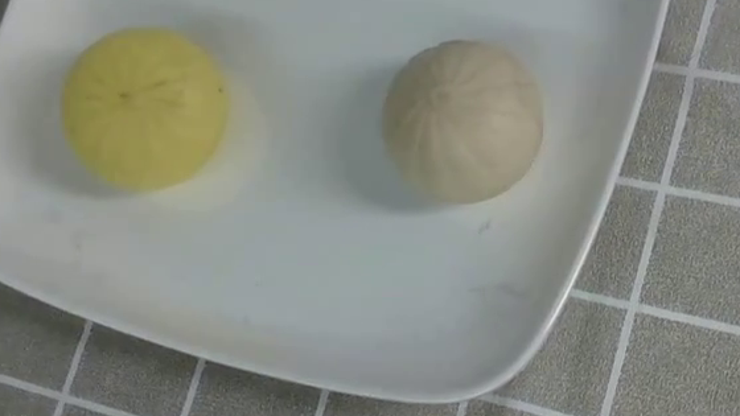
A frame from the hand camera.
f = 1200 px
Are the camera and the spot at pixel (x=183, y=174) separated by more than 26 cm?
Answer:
yes
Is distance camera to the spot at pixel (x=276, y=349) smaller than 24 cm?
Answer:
no
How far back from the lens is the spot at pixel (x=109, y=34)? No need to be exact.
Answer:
47 cm from the camera.
